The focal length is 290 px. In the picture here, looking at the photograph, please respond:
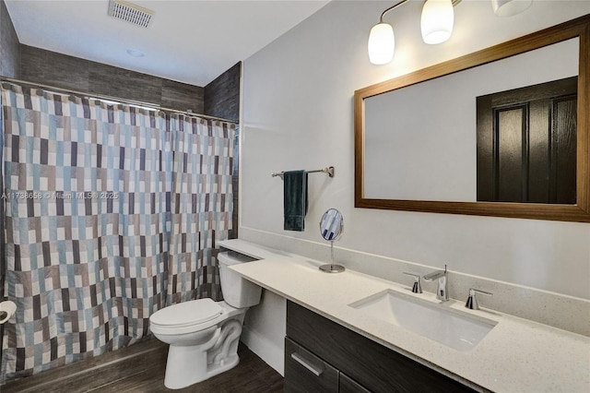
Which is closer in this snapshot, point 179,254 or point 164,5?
point 164,5

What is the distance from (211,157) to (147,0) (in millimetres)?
1169

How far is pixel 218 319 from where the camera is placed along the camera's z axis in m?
1.93

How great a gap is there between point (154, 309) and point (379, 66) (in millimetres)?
2347

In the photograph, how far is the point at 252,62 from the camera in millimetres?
2469

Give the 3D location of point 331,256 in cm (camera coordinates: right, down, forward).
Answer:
(21, 34, 167)

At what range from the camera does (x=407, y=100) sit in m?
1.38

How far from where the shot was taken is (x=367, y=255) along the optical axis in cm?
152

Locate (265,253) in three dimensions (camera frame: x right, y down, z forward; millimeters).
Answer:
(-210, 397, 2047)

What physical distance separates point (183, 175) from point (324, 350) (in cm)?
183

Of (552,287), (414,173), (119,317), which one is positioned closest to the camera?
(552,287)

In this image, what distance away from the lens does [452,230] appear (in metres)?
1.22

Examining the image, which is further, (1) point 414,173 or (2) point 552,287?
(1) point 414,173

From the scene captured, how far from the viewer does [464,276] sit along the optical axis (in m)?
1.17

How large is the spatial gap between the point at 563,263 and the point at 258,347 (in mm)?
1958

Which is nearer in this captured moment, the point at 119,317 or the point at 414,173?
the point at 414,173

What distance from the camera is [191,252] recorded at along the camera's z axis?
248cm

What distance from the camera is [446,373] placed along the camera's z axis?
0.75 meters

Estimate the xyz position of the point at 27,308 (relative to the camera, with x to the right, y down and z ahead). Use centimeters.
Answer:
(-172, 72, 188)

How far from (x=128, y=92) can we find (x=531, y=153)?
10.2 ft

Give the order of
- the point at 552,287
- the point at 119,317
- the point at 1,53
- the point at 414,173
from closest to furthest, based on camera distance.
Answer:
the point at 552,287 < the point at 414,173 < the point at 1,53 < the point at 119,317

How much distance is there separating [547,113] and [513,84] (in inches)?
6.1

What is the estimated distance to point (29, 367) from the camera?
1909mm
